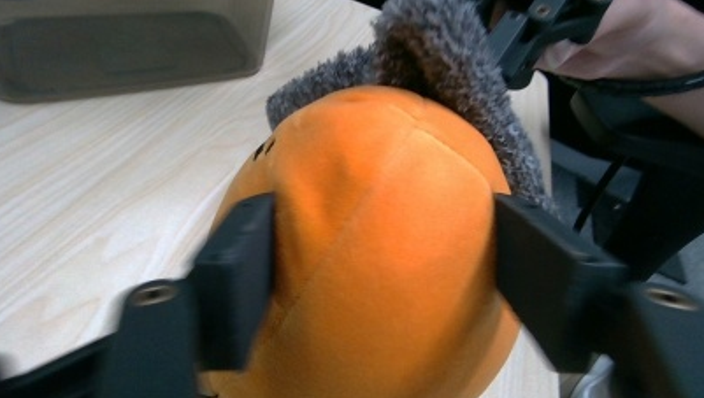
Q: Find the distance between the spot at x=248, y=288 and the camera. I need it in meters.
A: Estimated at 0.071 m.
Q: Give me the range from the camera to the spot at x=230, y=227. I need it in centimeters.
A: The depth is 7.6 cm.
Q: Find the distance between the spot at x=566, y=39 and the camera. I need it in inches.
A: Maybe 6.0 in.
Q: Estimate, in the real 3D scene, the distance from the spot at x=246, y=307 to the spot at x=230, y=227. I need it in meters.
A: Looks like 0.017 m.
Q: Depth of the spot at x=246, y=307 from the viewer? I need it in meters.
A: Somewhere near 0.070 m.
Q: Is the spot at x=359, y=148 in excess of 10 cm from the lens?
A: Nope.
